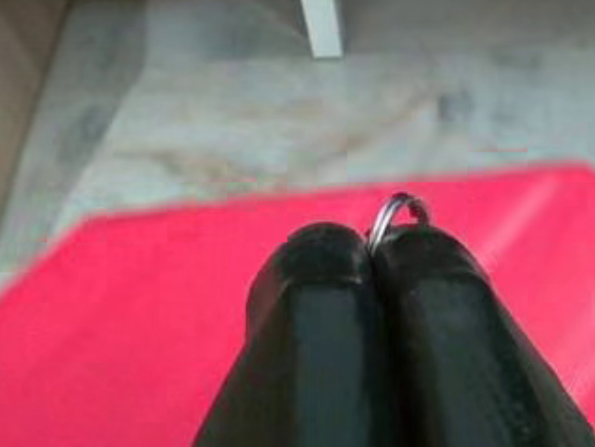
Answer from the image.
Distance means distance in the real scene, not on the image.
(1) Next, the distance between point 455,374 and point 145,49. Reply in plain English.
Solution: approx 0.983 m
(2) Camera-to-point 145,49 range? Reply in plain English.
Solution: Point 145,49 sits about 0.993 m away.
(3) Give the depth of point 252,100 relative to the camera. Reply in plain English.
Solution: Close to 0.912 m.
